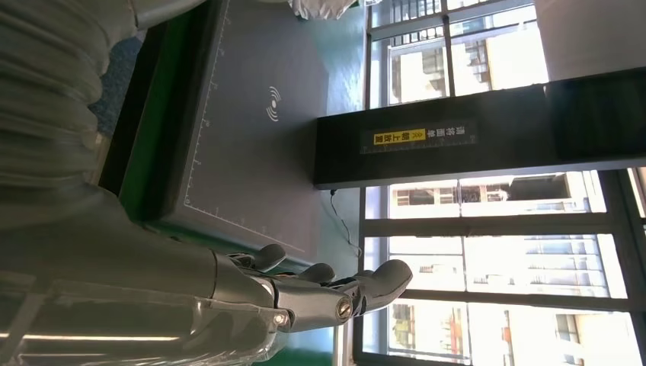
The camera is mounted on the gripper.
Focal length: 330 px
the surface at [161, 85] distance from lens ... 32.8 cm
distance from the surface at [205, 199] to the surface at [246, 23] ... 25.1 cm
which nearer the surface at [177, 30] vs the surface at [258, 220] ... The surface at [177, 30]
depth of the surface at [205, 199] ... 34.0 cm
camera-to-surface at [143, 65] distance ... 32.4 cm
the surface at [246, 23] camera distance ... 43.6 cm
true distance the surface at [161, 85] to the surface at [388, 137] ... 38.1 cm
